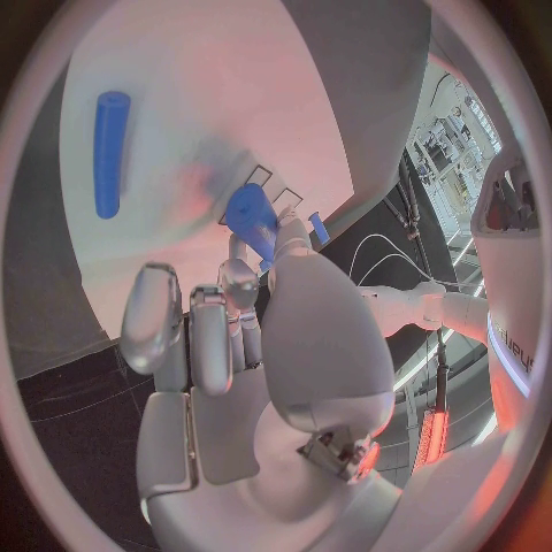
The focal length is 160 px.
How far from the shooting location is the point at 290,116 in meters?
0.085

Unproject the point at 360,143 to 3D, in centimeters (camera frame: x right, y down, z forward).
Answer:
(11.2, -13.2, 14.7)

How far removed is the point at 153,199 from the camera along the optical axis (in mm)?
80

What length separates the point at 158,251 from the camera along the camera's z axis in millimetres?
121

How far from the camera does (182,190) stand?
9.0 cm

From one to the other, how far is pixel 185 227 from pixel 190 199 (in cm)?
2.8

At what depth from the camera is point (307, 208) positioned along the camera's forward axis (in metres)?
0.230

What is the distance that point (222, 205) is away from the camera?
0.117 metres

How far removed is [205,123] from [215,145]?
15mm

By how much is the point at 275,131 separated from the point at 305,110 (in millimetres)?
26

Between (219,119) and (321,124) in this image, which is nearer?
(219,119)

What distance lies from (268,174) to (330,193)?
0.161m

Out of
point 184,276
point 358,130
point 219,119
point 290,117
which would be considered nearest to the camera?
point 219,119

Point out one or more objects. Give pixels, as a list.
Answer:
- blue rod [109,153]

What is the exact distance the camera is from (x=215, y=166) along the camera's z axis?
9.1cm

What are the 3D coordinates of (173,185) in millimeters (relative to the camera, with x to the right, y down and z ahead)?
(-63, -46, 83)

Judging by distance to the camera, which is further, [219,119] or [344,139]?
[344,139]

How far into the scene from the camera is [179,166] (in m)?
0.075
